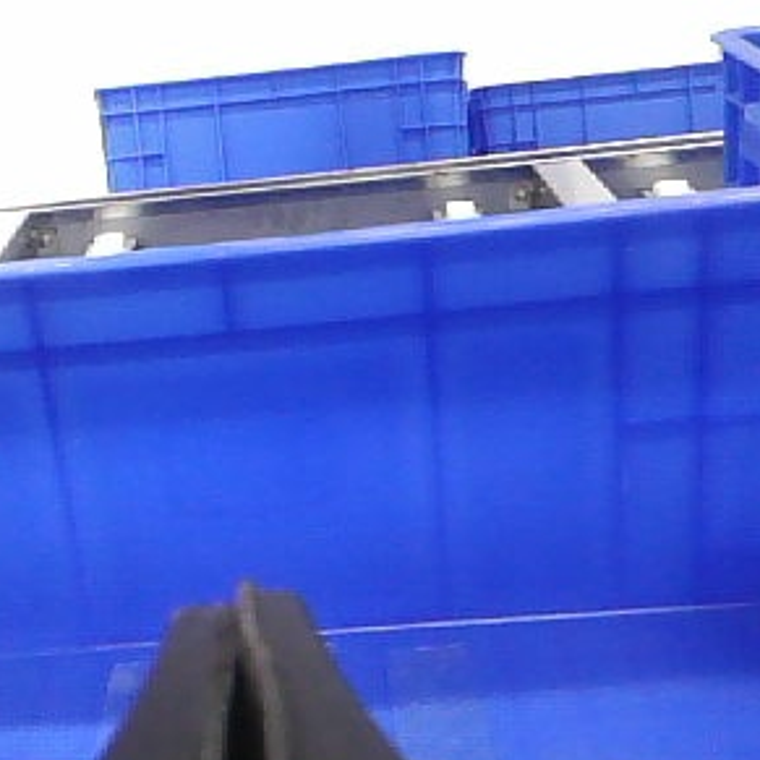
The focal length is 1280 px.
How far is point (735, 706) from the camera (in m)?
0.435
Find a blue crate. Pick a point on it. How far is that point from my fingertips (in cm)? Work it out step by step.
Where the fingertips would meet: at (247, 699), depth: about 11.7 cm
Blue crate: at (374, 113), depth: about 146.9 cm
Ahead = object depth - fingertip depth = 146.9 - 11.7 = 135.2 cm
Right of the fingertips: about 18.1 cm
Down from the fingertips: about -29.8 cm
Straight-line distance = sqrt(ahead^2 + right^2 + down^2) = sqrt(135.2^2 + 18.1^2 + (-29.8)^2) = 139.6 cm
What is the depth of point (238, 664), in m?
0.099
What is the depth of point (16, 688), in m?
0.488
